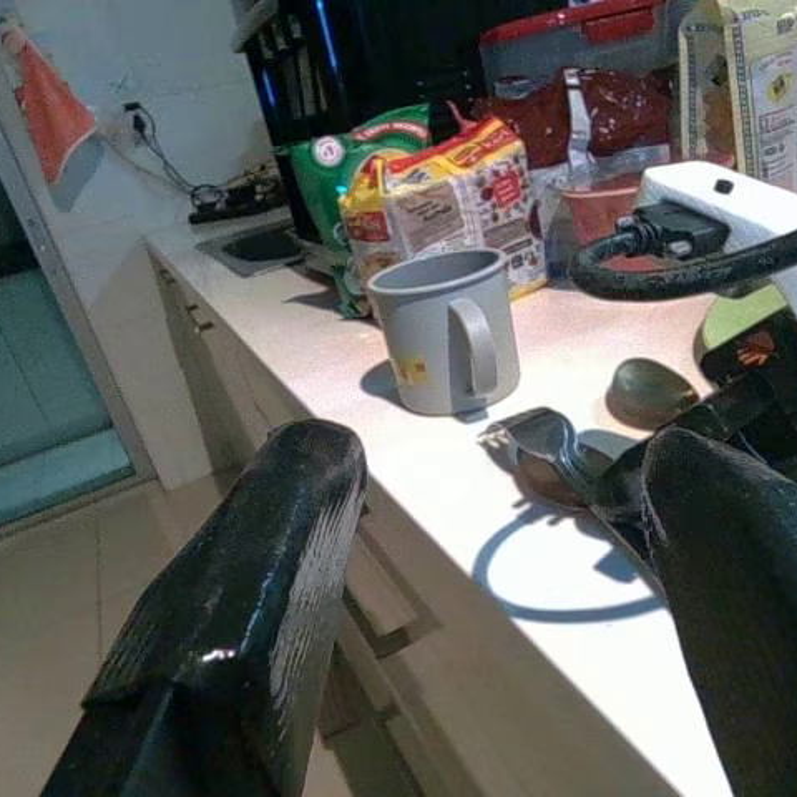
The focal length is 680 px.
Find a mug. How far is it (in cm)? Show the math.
Location: (442, 306)
Endpoints: (388, 342), (511, 324)
Size in the image = sqrt((511 - 388)^2 + (342 - 324)^2) = 124 px
Actual size ≈ 7.3 cm
Depth = focal length * actual size / size in the image = 680 * 7.3 / 124 = 40.0 cm
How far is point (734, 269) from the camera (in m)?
0.137
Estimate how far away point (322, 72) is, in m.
0.631
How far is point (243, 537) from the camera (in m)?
0.069
